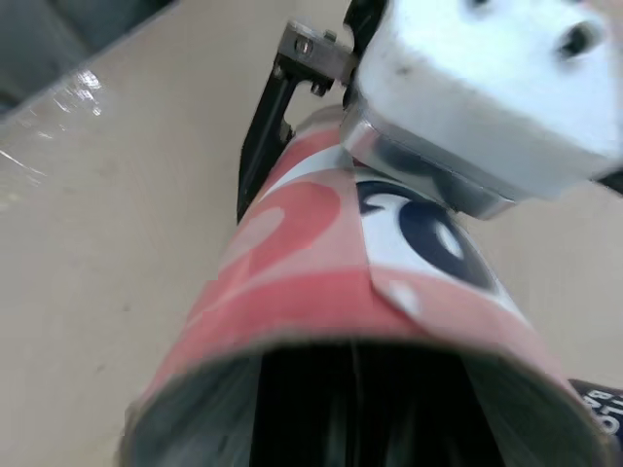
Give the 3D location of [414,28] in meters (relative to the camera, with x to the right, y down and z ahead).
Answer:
(0.016, -0.033, 0.061)

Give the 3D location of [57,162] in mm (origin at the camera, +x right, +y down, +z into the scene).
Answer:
(-115, -32, 169)

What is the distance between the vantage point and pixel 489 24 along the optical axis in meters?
0.062

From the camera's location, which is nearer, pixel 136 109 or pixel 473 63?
pixel 473 63

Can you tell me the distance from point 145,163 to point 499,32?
0.163 meters

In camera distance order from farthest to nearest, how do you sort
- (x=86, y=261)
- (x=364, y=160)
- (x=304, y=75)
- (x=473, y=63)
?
(x=86, y=261)
(x=304, y=75)
(x=364, y=160)
(x=473, y=63)

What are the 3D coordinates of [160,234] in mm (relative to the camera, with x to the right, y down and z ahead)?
(-73, 0, 180)

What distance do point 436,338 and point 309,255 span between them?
23 millimetres

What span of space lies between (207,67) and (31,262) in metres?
0.124

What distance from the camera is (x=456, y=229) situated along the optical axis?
7.7 centimetres

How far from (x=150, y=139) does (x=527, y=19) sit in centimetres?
16.7

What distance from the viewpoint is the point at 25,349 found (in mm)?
157

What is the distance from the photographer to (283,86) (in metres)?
0.134

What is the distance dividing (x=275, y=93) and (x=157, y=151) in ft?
0.258

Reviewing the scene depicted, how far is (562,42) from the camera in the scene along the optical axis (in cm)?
6.2

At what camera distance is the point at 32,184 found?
0.164 meters

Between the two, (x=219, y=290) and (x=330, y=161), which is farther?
(x=330, y=161)

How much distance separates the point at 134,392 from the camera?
0.555 feet

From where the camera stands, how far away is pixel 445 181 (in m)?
0.079

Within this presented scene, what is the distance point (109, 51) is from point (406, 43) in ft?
0.581

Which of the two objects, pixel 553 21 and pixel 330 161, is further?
pixel 330 161

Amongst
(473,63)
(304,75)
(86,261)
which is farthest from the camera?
(86,261)

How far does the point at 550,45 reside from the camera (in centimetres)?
6.2
